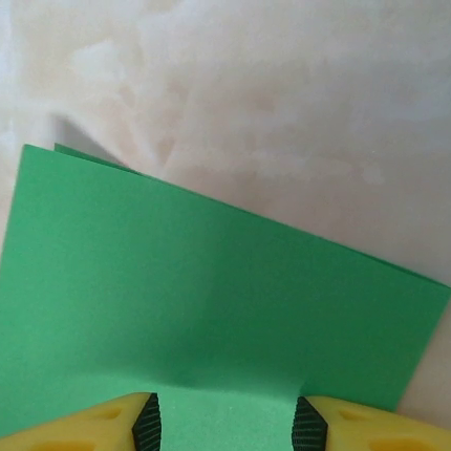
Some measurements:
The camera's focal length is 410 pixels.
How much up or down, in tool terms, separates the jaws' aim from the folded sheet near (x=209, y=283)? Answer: 1.1 inches up
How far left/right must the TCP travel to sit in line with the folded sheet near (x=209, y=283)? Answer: 0.2 inches to the left
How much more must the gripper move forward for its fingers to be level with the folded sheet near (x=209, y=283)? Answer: Roughly 0.5 inches
